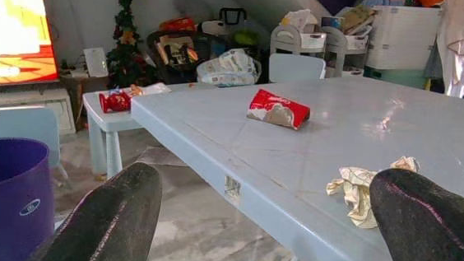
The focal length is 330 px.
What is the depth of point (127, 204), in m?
0.072
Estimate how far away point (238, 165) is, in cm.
41.7
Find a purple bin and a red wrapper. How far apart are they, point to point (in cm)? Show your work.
Purple bin: at (1, 166), depth: about 86.1 cm
Red wrapper: at (267, 107), depth: about 57.7 cm
Difference across the image: about 67.1 cm
Depth difference = 86.1 - 57.7 = 28.4 cm
Total distance = sqrt(difference across the image^2 + depth difference^2) = sqrt(67.1^2 + 28.4^2) = 72.9 cm
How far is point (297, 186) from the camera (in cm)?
37.5
